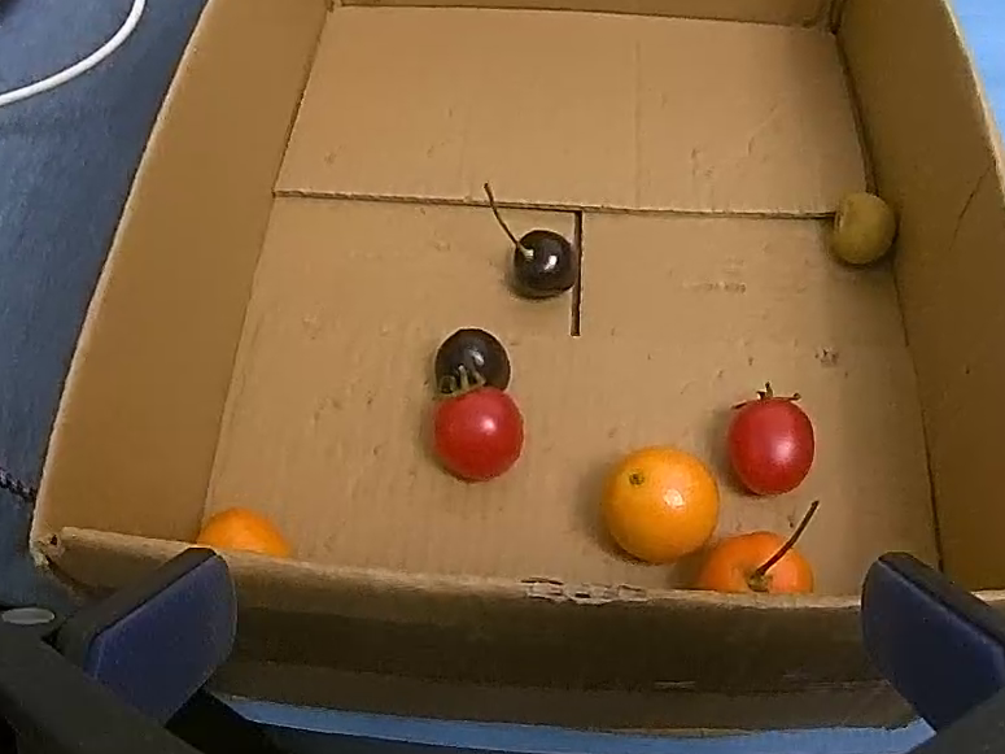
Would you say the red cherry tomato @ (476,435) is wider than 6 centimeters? No.
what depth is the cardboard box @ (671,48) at 46.3 centimeters.
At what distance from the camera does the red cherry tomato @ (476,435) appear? 32.6 centimeters.
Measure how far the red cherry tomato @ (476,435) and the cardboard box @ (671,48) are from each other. 23.7 centimeters.
